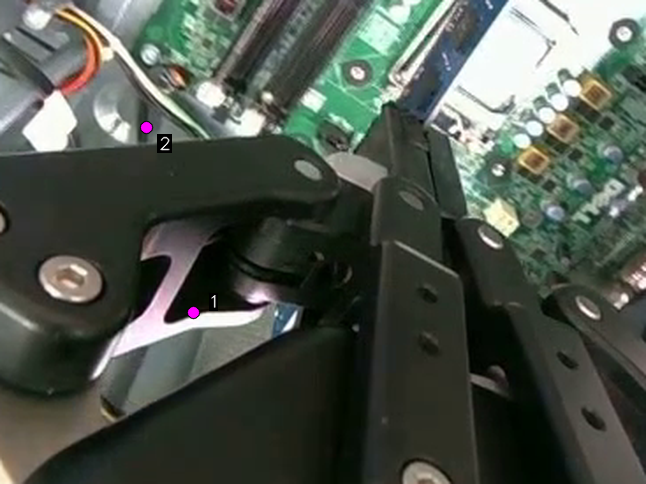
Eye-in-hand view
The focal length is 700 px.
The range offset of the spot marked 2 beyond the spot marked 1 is 20.7 cm.
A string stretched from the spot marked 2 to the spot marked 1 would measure 22.4 cm.
